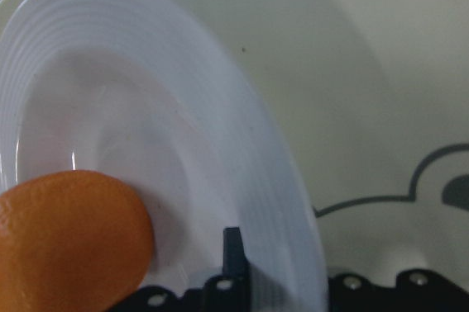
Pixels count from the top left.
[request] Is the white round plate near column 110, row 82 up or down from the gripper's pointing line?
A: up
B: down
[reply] A
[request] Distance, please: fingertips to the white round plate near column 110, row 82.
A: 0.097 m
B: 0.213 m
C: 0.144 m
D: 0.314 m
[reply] A
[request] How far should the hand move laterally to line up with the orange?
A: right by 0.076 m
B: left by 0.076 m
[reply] B
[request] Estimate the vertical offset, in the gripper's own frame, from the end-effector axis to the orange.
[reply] Up by 0.009 m
